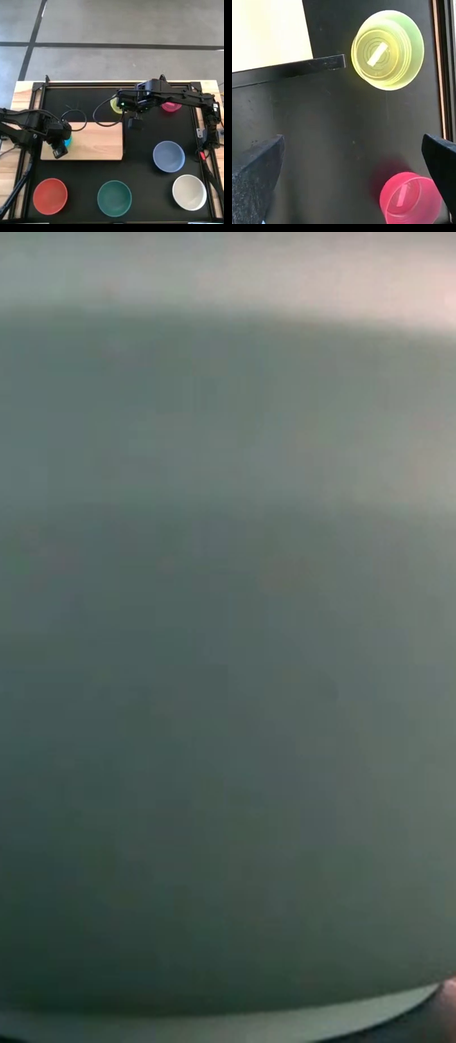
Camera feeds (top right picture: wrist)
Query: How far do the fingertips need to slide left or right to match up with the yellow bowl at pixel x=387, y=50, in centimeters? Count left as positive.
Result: -7.0
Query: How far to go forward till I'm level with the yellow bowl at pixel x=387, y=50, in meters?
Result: 0.266
